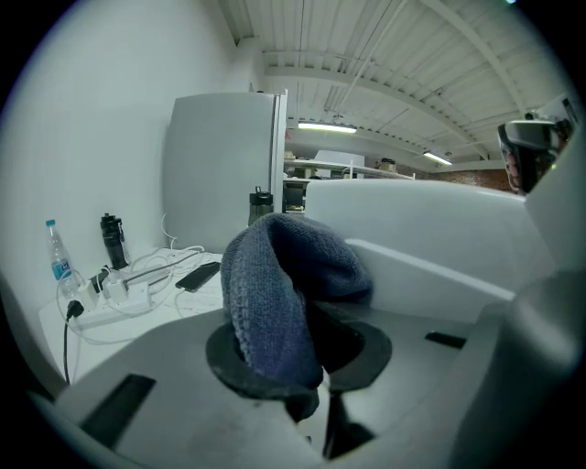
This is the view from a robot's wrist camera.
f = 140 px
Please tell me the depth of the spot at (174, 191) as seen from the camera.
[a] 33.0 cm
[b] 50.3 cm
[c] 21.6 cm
[b]
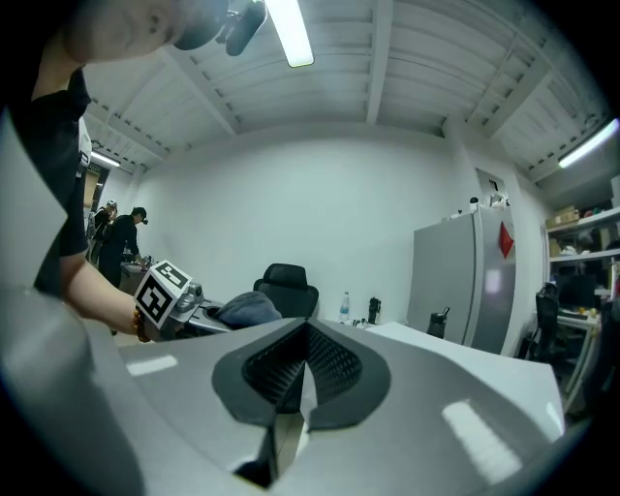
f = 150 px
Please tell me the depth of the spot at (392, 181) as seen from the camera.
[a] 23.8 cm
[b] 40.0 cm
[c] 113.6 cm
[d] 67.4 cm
[c]
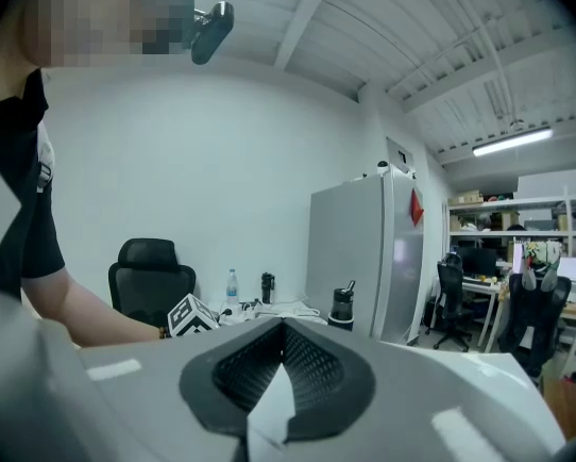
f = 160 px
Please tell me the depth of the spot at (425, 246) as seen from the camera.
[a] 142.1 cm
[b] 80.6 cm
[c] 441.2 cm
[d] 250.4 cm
[a]
